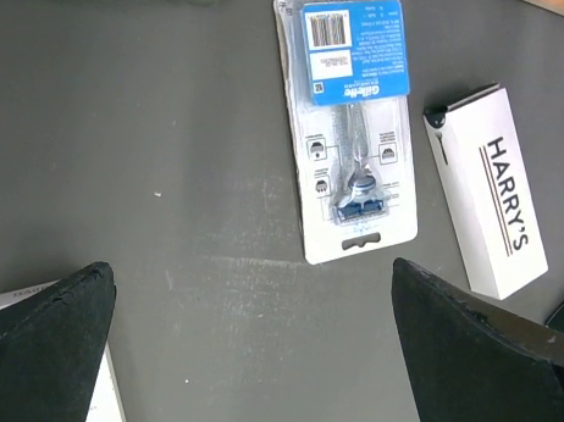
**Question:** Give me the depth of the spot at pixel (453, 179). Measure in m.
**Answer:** 0.395 m.

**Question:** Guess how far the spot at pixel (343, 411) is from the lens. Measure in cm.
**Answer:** It's about 40.0 cm away.

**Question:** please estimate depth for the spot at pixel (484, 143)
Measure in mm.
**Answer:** The depth is 381 mm.

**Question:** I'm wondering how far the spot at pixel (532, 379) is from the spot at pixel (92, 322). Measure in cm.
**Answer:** Straight line: 10.3 cm.

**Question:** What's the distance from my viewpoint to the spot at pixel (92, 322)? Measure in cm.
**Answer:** Maybe 12.6 cm.

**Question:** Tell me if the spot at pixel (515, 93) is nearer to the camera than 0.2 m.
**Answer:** No

